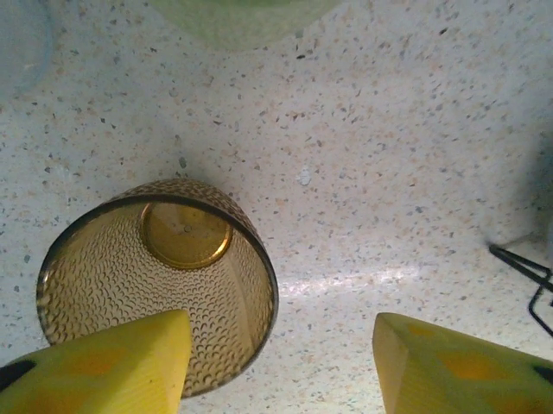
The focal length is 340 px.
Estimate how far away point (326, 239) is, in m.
0.19
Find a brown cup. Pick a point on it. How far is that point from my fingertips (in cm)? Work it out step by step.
Where the fingertips would meet: pixel (281, 329), depth ≈ 9.3 cm
Brown cup: pixel (155, 267), depth ≈ 17.1 cm
Ahead = object depth − fingertip depth = 17.1 − 9.3 = 7.8 cm
Right of the fingertips ≈ -6.3 cm
Down from the fingertips ≈ -0.3 cm
Total distance = √(ahead² + right² + down²) = √(7.8² + (-6.3)² + (-0.3)²) = 10.0 cm
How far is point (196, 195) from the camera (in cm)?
11.2
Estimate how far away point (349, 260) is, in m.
0.20
